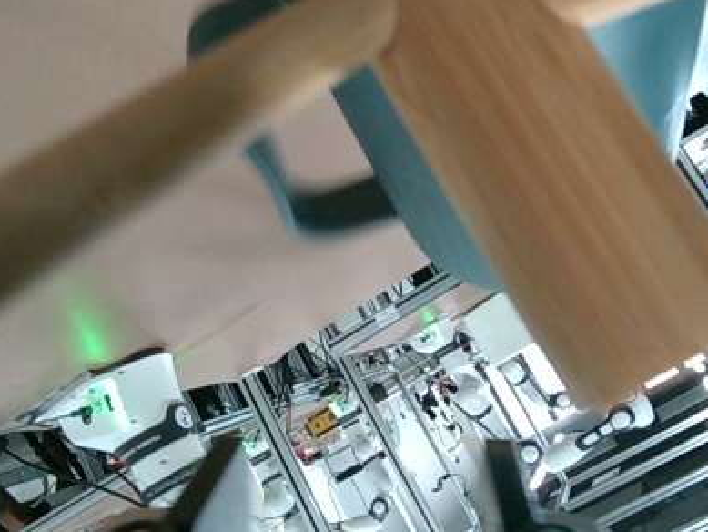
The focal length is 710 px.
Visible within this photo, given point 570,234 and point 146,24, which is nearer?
point 570,234

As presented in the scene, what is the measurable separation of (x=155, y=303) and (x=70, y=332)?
10.9cm

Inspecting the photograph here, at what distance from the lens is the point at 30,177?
0.07 meters

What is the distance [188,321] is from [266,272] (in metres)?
0.15

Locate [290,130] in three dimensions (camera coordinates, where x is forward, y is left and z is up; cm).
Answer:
(66.7, 5.9, 12.8)

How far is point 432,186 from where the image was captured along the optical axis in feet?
0.38

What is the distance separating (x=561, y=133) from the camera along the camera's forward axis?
7.1 cm

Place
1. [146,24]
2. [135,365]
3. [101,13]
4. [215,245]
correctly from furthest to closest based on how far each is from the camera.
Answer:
[135,365]
[215,245]
[146,24]
[101,13]

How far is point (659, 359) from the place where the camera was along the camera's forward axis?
6.7 cm

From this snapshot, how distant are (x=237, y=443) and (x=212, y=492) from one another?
2.3cm

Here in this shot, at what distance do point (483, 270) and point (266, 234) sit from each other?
2.604ft

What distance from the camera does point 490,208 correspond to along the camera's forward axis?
0.243 ft

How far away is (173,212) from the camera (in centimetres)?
71.2

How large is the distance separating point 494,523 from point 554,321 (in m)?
0.07

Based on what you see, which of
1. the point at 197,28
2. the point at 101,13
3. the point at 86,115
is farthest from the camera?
the point at 86,115

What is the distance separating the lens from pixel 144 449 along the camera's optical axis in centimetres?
112.1

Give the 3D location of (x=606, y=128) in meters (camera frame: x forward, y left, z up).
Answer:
(0.070, -0.026, 0.014)

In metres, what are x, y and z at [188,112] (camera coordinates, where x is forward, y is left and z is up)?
(0.071, 0.016, 0.015)

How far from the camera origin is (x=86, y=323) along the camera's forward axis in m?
0.89

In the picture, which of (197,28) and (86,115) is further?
(86,115)

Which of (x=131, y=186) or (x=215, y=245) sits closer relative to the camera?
(x=131, y=186)

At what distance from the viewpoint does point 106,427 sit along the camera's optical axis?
1.13 metres

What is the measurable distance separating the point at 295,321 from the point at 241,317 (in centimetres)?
28.2
